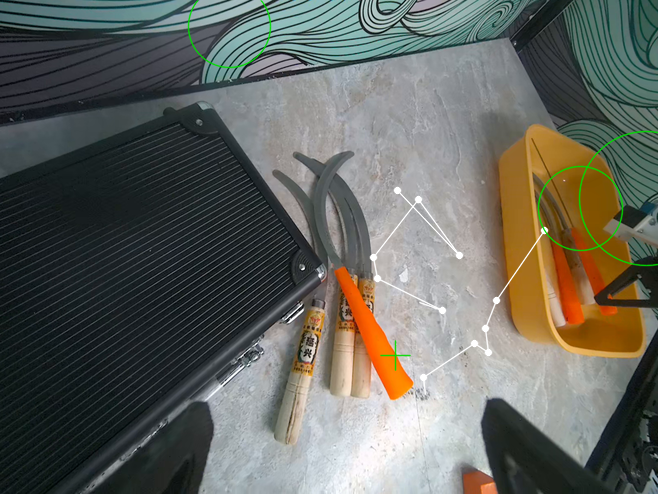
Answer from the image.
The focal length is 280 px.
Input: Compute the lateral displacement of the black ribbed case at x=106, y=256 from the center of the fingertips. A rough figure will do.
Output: 7 inches left
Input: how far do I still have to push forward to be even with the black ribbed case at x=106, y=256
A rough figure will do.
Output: ~5 inches
